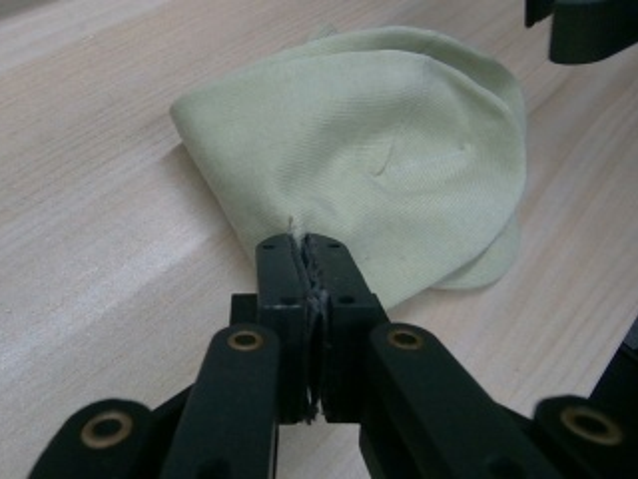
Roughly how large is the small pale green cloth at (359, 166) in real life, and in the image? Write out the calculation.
Real span ≈ 7.4 cm
Edge pixels: (330, 36), (391, 305)
Apparent span = sqrt((391 - 330)^2 + (305 - 36)^2) = 276 px
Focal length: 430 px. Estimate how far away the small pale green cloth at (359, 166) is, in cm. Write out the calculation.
Depth = focal length * real span / apparent span = 430 * 7.4 / 276 = 11.5 cm
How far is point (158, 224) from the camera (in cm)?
12.5
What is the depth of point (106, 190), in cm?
12.6
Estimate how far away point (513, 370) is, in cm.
13.2
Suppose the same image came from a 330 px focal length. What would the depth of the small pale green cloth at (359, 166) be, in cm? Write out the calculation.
Depth = focal length * real span / apparent span = 330 * 7.4 / 276 = 8.8 cm
